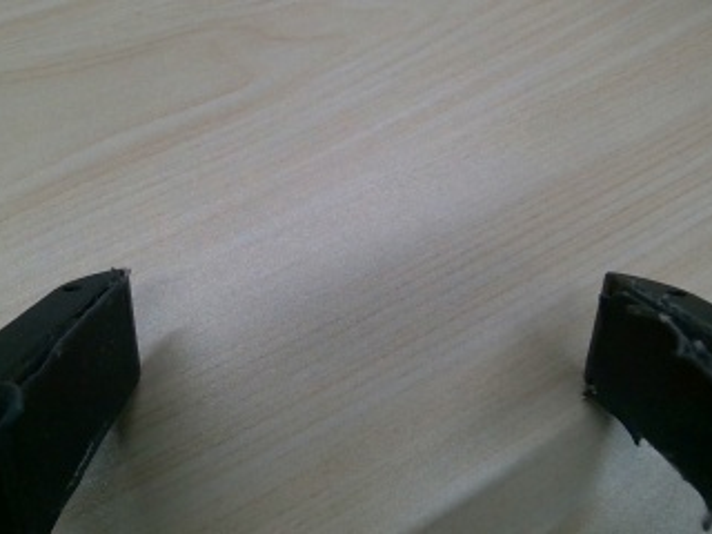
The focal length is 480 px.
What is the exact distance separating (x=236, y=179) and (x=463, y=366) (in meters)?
0.071

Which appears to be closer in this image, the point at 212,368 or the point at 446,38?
the point at 212,368

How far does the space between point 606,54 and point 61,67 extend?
0.159 m

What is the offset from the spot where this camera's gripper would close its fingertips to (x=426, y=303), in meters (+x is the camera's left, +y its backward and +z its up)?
(-0.015, 0.002, -0.001)

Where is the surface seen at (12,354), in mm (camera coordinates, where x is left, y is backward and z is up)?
(46, -61, -12)

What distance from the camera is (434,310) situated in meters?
0.111

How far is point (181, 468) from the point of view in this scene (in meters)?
0.097

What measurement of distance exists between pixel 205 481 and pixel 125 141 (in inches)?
3.47

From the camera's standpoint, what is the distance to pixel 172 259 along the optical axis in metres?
0.115

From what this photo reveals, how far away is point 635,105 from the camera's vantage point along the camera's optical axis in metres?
0.137

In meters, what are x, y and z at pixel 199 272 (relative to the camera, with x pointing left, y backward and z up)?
(0.038, -0.114, -0.001)

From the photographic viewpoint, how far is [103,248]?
0.114 metres

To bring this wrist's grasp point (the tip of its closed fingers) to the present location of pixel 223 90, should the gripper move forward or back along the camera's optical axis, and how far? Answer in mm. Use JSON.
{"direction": "forward", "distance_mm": 19}

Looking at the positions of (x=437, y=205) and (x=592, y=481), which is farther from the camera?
(x=437, y=205)

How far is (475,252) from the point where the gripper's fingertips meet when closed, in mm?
30

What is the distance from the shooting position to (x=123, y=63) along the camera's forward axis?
5.37 inches

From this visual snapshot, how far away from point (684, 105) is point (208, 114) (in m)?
0.129

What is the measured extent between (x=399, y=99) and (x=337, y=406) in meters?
0.084

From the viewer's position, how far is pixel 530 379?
0.106 meters

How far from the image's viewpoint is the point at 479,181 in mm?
126

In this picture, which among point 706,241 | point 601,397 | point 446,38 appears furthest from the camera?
point 446,38

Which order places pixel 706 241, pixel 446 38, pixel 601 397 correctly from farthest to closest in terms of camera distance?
pixel 446 38, pixel 706 241, pixel 601 397

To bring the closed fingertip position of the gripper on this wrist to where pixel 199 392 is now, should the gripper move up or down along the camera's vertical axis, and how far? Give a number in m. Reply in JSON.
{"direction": "down", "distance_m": 0.020}

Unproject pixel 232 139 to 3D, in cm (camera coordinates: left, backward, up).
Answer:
(3.3, -12.6, 3.4)

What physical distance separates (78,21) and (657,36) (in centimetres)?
17.5

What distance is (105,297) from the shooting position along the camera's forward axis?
7.7cm
